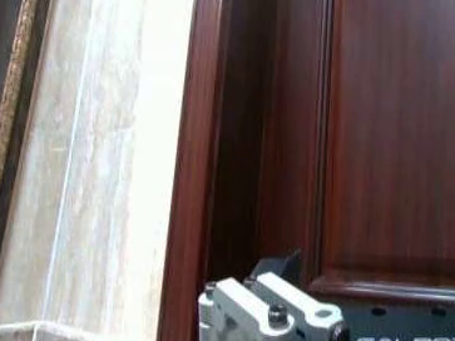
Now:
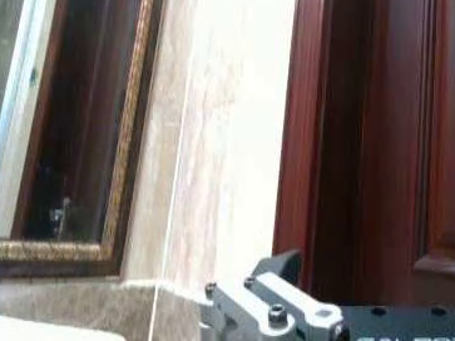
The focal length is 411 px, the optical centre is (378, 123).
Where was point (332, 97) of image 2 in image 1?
[228, 121]
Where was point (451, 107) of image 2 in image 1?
[345, 130]
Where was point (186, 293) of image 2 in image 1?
[69, 333]
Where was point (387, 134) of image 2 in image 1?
[286, 157]
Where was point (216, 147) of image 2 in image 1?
[107, 173]
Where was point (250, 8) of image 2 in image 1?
[146, 27]
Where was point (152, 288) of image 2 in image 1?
[29, 331]
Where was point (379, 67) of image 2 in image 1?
[278, 90]
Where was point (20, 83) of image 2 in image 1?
out of view
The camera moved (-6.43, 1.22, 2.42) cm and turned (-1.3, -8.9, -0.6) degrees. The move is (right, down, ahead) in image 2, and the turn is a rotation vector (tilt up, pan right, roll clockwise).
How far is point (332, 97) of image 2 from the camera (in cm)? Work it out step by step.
Same point in image 1: (228, 121)
Lens distortion: small, but non-square pixels can throw off triangulation
Depth ≈ 68.3 cm
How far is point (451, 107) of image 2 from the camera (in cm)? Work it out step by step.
Same point in image 1: (345, 130)
Lens distortion: small
Without the rotation = (345, 130) rotated by (1.3, 8.9, 0.6) degrees = (409, 121)
Disparity in x = 409 - 451 = -42 px
Pixels from centre = 409 - 378 = 31 px
Depth = (focal length * move right - pixels from centre * move ahead) / disparity = (411 * (-6.43) - 31 * 2.42) / (-42) = (-2642.73 - 75.02) / (-42) = -2717.75 / (-42) = 64.7 cm
